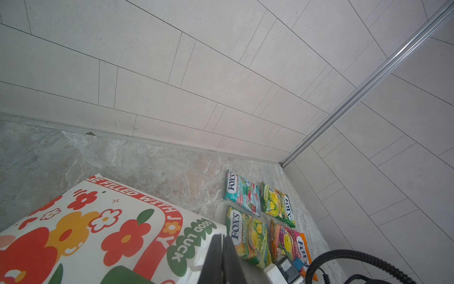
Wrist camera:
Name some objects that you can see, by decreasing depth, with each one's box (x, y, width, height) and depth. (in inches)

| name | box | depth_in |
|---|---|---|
| Fox's candy bag | [260, 182, 35, 46] | 24.7 |
| Fox's candy bag | [224, 170, 37, 47] | 23.1 |
| Fox's candy bag | [226, 207, 45, 62] | 19.2 |

